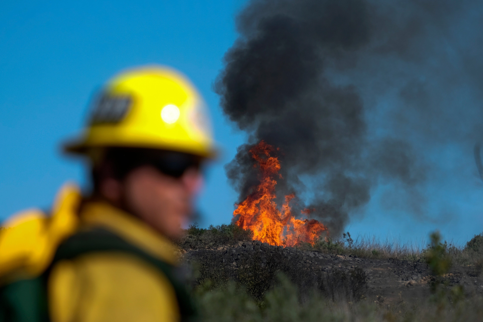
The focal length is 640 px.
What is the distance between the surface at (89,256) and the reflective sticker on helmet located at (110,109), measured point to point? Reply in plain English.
Roughly 0.38 meters.
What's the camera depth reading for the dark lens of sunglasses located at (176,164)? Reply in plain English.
1.30 meters from the camera.
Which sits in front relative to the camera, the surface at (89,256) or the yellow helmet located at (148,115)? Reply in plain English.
It looks like the surface at (89,256) is nearer.
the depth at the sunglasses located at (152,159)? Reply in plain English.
About 1.29 meters from the camera.
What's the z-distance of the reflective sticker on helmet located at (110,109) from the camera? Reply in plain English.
Around 1.35 meters.
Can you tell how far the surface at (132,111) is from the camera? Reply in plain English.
I'd say 1.35 meters.
